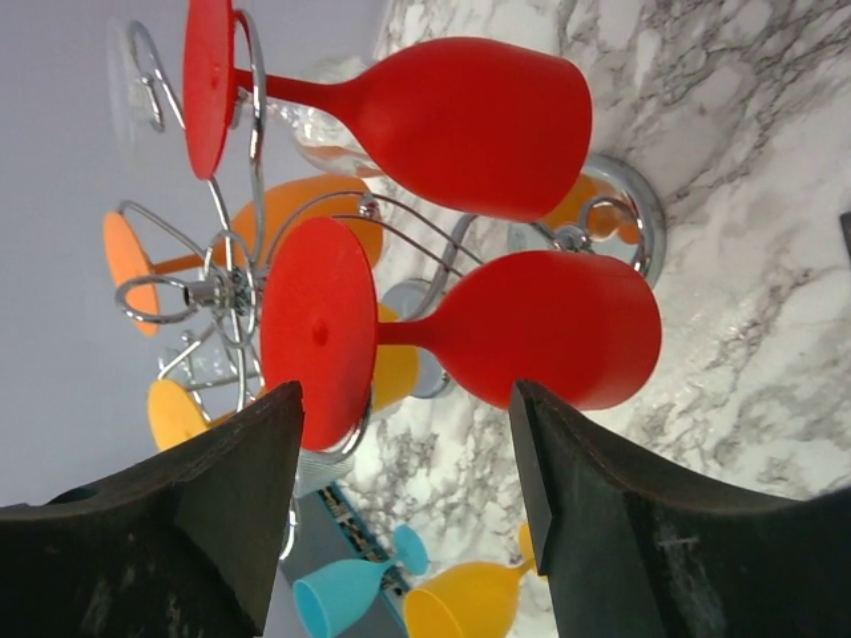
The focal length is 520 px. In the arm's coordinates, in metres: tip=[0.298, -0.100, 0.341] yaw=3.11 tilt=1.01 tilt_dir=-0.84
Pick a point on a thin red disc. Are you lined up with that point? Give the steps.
Thin red disc: at (321, 305)
Spot straight below the gripper: (615, 327)
Error right in the picture ≈ -0.036 m
Error up in the picture ≈ 0.022 m
Picture right, in the arm's axes = (cos(yaw), sin(yaw)) = (cos(3.11), sin(3.11)) = (-1.000, 0.032)
Picture up, in the arm's axes = (-sin(yaw), cos(yaw)) = (-0.032, -1.000)
Move = error right * picture right + error up * picture up = -0.036 * (-1.000, 0.032) + 0.022 * (-0.032, -1.000) = (0.035, -0.023) m
New position = tip + move = (0.298, -0.100) + (0.035, -0.023) = (0.333, -0.123) m
Distance to move = sqrt(0.035^2 + (-0.023)^2) = 0.042 m
Lined up (within 0.02 m)? 0.042 >= 0.02, so no
